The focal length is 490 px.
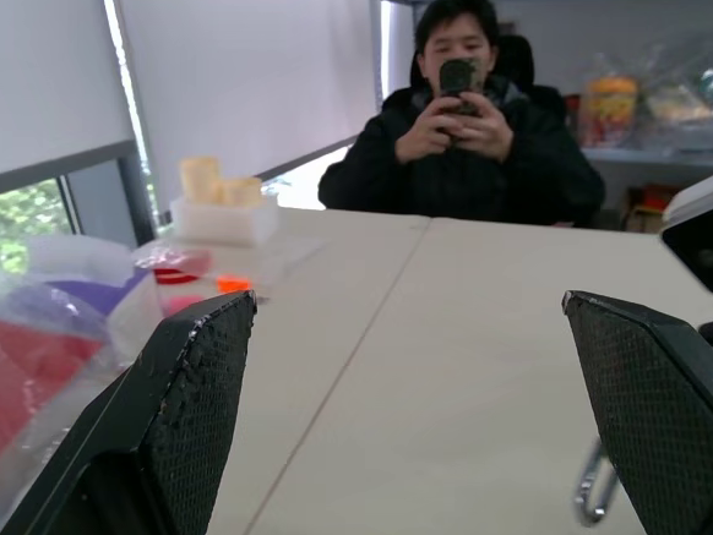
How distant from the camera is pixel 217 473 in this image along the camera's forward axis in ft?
0.26

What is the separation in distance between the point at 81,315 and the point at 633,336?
37.4 centimetres

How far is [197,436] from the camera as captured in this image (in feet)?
0.23

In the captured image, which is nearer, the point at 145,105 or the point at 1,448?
the point at 1,448

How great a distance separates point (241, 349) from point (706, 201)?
19.4cm

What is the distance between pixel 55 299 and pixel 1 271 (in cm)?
6.4

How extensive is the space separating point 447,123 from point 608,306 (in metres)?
0.81

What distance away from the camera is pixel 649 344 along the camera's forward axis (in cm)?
7.3

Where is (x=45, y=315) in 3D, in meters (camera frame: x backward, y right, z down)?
(-0.350, -0.225, 0.035)

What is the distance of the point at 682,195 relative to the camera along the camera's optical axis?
0.21 m

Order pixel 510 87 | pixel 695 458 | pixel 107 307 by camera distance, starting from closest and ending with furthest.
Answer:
pixel 695 458, pixel 107 307, pixel 510 87

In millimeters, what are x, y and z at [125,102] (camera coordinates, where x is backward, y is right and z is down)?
(-898, -428, -307)

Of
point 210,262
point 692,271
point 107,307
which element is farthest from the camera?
point 210,262

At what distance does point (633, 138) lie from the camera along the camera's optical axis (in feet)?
4.29

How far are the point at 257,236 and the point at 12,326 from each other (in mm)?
344

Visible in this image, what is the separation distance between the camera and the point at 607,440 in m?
0.09

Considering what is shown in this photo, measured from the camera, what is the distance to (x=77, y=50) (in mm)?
801

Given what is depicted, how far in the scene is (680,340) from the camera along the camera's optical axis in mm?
70

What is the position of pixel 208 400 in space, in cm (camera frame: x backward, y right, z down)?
(-7.6, -2.3, 2.1)

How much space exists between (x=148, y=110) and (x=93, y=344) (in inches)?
28.89

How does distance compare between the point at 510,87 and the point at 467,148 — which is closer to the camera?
the point at 467,148

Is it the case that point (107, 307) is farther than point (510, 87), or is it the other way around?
point (510, 87)

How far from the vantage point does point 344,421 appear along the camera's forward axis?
0.35 metres
